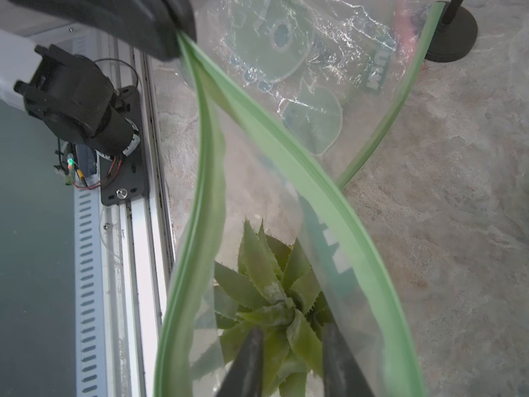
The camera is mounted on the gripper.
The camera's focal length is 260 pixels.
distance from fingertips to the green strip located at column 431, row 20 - 0.347 m
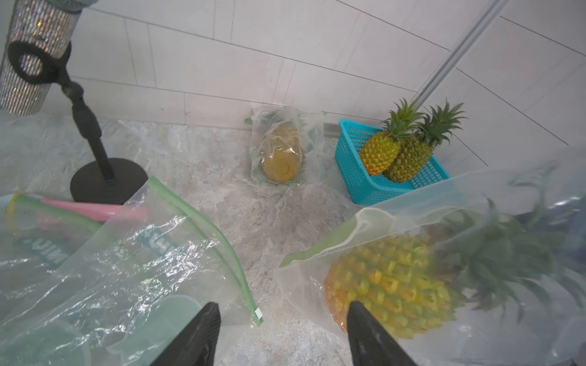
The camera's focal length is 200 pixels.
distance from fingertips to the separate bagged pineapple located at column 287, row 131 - 0.394 m
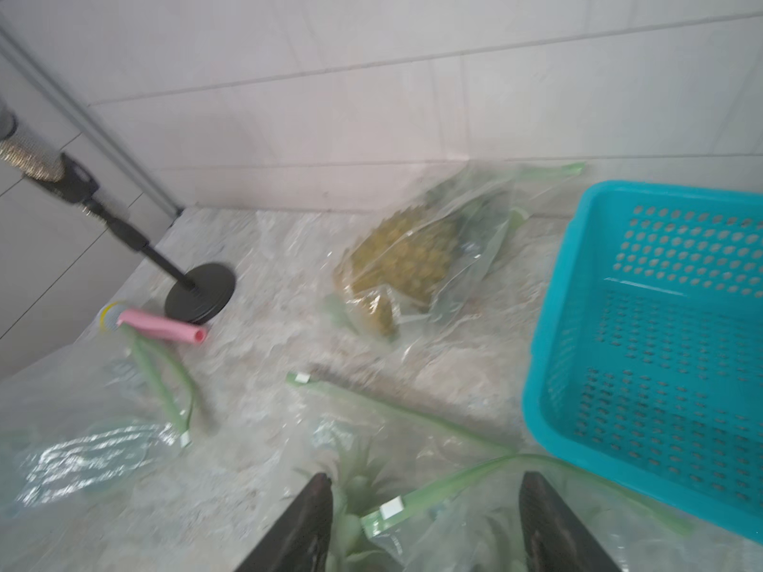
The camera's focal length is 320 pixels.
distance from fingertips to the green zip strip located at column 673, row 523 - 0.288 m
